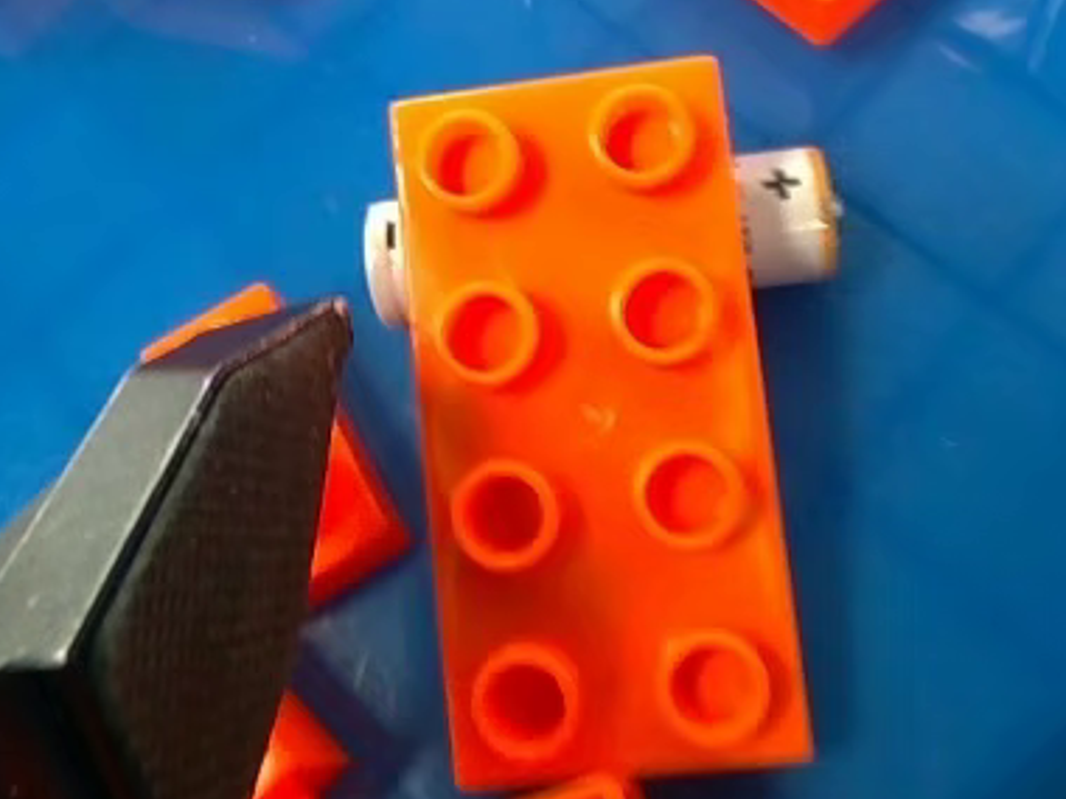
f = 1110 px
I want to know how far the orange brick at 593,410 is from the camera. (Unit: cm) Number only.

9.7

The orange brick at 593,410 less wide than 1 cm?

No.

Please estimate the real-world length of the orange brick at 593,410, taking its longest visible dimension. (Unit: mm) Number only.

62

